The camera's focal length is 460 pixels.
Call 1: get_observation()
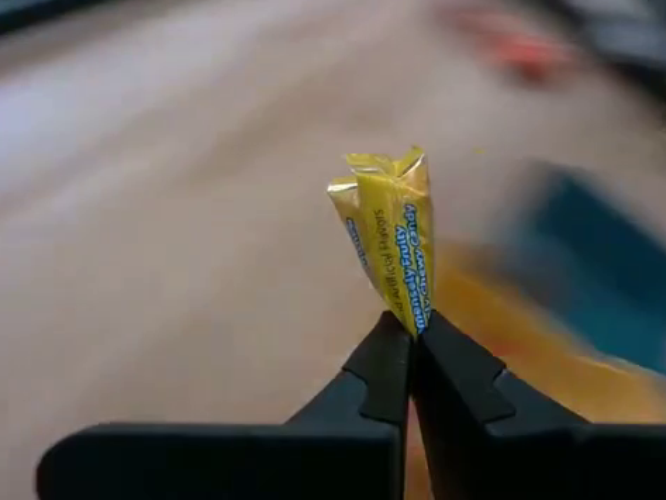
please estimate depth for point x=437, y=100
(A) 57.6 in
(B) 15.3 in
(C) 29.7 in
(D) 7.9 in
B
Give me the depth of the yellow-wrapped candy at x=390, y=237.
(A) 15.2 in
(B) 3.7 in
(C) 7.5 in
B
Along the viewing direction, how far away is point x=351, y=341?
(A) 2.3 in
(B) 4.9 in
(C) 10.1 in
C
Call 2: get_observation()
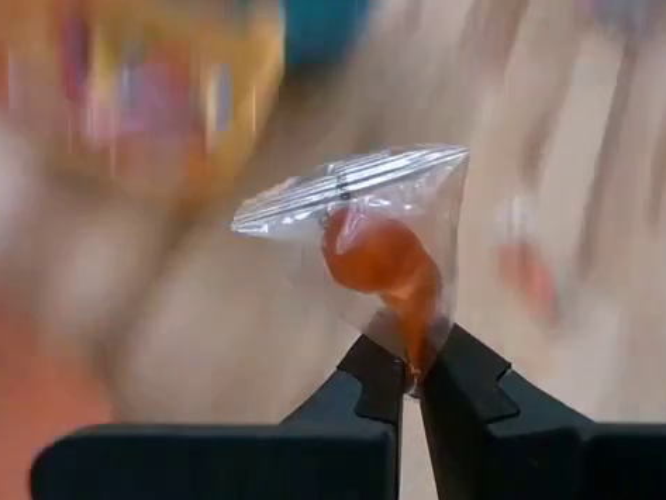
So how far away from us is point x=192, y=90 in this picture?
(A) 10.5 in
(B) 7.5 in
A
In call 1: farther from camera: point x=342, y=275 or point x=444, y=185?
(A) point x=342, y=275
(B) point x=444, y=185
B
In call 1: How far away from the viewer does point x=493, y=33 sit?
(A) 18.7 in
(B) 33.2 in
A
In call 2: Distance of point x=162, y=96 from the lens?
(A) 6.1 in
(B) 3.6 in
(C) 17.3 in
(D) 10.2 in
D
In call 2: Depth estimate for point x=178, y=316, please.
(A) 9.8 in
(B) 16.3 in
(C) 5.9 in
A
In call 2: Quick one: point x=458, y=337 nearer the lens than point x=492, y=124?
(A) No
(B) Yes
B
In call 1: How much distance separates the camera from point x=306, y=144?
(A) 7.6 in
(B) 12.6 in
B
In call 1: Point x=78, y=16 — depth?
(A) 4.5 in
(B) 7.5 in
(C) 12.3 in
C
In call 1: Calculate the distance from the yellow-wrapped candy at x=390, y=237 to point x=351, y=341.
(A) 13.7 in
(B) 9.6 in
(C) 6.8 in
C
